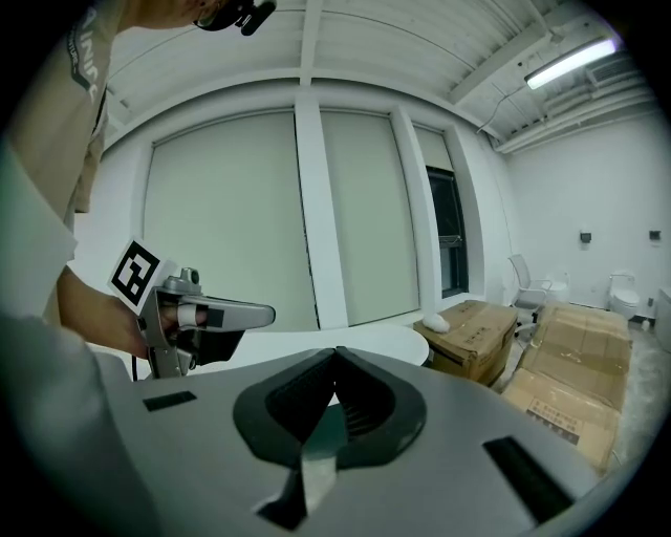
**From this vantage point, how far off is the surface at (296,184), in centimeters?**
About 117.5cm.

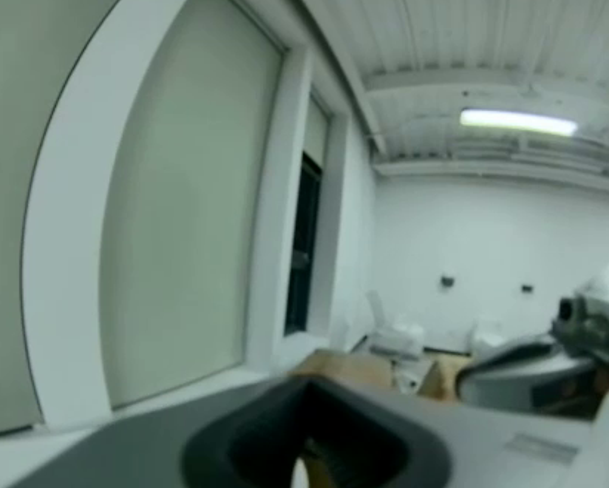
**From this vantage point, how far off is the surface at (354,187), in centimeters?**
About 221.3cm.

